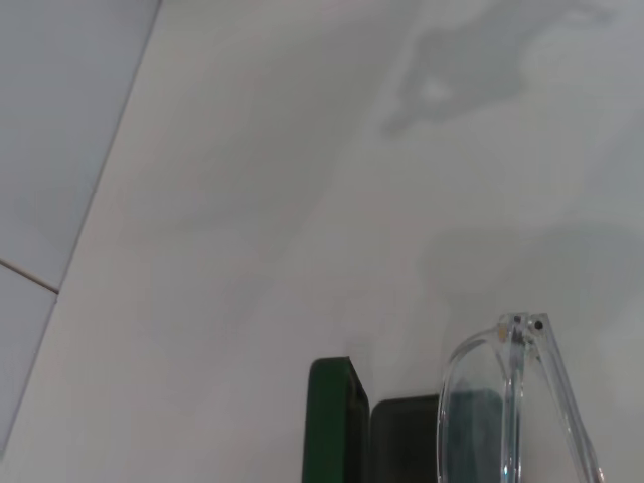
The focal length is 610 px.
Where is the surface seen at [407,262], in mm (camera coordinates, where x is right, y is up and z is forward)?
(52, -10, 347)

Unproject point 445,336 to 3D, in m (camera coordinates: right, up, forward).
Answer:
(0.066, -0.047, 0.314)

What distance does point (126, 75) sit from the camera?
590 mm

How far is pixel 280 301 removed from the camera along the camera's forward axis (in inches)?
14.95

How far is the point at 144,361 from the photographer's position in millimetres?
412

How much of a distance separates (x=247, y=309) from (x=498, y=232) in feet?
0.529

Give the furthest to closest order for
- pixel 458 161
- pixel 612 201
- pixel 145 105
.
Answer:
pixel 145 105 > pixel 458 161 > pixel 612 201

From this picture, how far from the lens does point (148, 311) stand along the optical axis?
0.434m

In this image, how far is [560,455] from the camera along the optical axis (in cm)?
26.0

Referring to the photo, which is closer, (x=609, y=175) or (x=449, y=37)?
(x=609, y=175)

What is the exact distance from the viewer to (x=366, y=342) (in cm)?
33.5

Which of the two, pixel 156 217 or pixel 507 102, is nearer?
pixel 507 102

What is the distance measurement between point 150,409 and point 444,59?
0.296 m

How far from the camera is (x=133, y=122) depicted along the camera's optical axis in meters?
0.565

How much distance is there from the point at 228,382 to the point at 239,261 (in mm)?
85

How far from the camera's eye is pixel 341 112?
17.13 inches

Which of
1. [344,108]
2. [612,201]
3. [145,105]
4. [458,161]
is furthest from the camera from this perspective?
[145,105]

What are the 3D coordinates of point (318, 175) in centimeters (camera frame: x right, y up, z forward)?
(0.2, 4.7, 41.6)

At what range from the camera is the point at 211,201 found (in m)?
0.459

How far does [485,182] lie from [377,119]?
9.9 cm

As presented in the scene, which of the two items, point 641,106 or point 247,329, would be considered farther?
point 247,329

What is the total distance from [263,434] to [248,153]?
0.705 feet

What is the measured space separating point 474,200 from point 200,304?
0.191 meters
